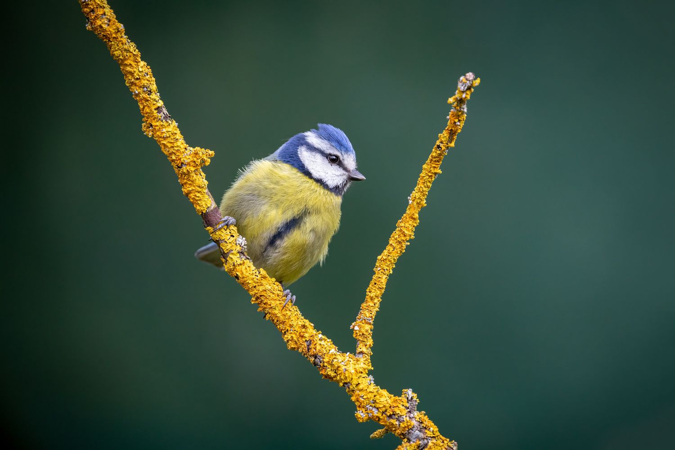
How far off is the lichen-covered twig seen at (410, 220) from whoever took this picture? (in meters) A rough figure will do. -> 0.27 meters
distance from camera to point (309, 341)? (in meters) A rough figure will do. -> 0.27 meters
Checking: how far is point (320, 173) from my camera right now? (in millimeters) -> 374 millimeters
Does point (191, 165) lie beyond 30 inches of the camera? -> No
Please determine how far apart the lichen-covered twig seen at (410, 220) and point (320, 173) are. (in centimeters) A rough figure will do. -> 11 centimeters
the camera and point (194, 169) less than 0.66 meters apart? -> Yes
